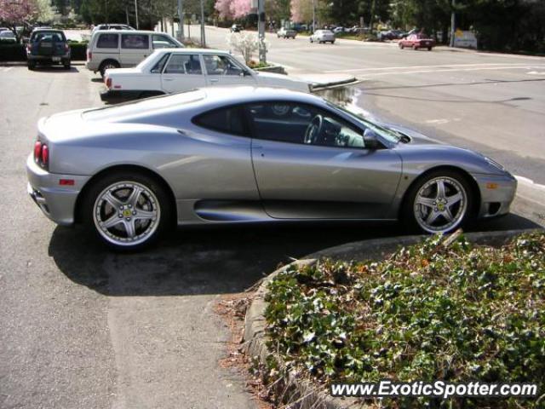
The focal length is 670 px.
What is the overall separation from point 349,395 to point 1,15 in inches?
1760

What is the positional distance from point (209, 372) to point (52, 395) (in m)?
0.86

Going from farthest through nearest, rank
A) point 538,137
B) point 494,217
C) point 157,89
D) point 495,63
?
point 495,63 → point 157,89 → point 538,137 → point 494,217

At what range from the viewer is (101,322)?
448 cm

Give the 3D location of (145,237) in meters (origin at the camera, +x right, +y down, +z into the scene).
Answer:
(-1.09, 0.28, 5.77)

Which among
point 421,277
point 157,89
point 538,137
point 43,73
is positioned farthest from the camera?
point 43,73

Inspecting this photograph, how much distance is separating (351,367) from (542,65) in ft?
120

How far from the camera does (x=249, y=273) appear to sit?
17.8 ft

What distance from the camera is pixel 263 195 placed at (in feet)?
19.2

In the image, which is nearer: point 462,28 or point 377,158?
point 377,158

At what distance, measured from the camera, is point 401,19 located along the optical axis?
226 ft

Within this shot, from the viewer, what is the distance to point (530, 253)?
16.1 ft

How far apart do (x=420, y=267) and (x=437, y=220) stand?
5.40 ft

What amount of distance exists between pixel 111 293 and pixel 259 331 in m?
1.56

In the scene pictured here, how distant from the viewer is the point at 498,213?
637 cm

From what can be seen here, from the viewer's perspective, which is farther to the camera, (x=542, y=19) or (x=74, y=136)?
(x=542, y=19)

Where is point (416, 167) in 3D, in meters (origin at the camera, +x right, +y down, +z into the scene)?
(1.29, -0.33, 6.03)

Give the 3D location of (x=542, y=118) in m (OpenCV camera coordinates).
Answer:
(6.12, -1.94, 15.21)

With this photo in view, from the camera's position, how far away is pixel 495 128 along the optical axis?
13703 mm

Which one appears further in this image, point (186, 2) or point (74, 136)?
point (186, 2)

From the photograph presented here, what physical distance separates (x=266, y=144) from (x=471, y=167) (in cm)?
191

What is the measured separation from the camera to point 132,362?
396 cm

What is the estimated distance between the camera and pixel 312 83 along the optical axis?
75.8 feet
